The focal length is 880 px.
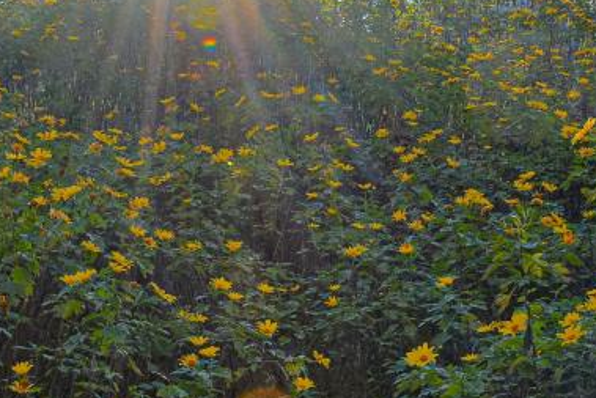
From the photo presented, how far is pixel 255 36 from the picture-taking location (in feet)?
21.7

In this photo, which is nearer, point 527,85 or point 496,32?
point 527,85

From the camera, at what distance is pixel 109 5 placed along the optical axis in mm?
6628

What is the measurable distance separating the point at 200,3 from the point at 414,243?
3.39 m

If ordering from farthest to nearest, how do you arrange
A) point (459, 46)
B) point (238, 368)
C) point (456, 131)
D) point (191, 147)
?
point (459, 46), point (456, 131), point (191, 147), point (238, 368)

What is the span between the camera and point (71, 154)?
4187 millimetres

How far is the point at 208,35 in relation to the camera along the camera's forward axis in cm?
649

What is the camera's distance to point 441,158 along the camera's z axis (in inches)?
212

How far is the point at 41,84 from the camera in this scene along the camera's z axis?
19.4 feet

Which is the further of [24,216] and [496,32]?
[496,32]

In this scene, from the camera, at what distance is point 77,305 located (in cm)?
268

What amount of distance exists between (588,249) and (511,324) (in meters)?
1.49

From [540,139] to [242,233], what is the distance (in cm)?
203

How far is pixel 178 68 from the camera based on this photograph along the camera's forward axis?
6287 millimetres

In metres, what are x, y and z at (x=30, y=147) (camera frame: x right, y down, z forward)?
(-1.34, -0.26, 4.35)

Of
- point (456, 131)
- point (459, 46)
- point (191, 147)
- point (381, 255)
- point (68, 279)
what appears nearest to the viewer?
point (68, 279)

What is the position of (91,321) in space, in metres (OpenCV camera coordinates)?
(-0.70, 0.42, 2.93)

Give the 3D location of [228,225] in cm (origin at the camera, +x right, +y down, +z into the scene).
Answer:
(-35, 13, 438)

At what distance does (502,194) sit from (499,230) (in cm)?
56

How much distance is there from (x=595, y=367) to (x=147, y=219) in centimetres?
201

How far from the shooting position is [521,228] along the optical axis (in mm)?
3084

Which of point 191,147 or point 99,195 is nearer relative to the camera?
point 99,195

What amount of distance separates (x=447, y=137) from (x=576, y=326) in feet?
9.56
